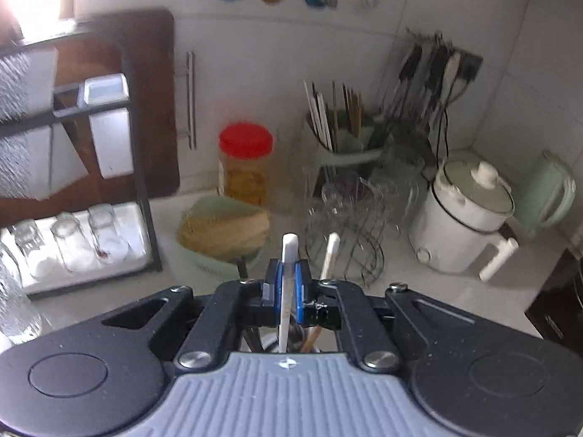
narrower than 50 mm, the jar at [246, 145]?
no
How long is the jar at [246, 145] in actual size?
138 mm
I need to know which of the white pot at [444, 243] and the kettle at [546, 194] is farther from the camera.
the kettle
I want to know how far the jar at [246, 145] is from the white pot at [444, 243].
398 mm
